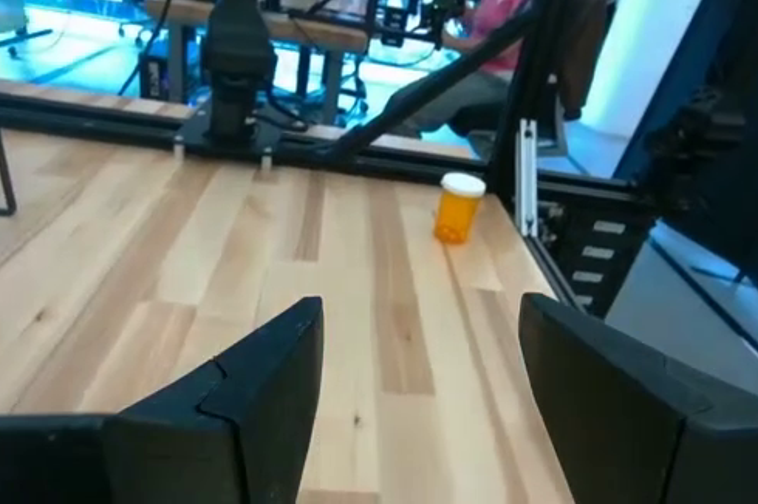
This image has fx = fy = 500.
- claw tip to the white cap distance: 17 in
